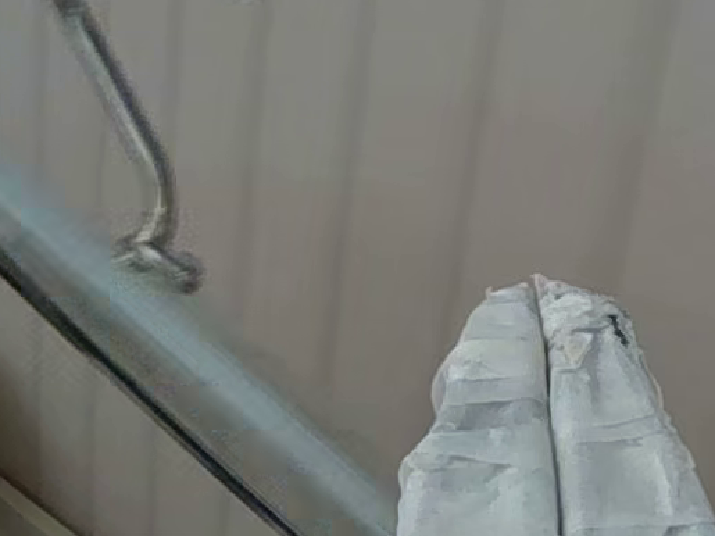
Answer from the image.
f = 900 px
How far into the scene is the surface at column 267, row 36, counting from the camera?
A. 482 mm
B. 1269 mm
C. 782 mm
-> A. 482 mm
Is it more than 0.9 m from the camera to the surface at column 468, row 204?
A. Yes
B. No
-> B. No
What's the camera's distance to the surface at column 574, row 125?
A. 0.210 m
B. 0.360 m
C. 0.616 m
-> B. 0.360 m
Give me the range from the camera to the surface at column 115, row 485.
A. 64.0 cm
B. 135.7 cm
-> A. 64.0 cm
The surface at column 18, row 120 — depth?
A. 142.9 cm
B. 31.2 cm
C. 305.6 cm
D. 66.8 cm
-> D. 66.8 cm
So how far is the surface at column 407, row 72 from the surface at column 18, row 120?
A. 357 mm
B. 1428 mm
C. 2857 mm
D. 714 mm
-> A. 357 mm
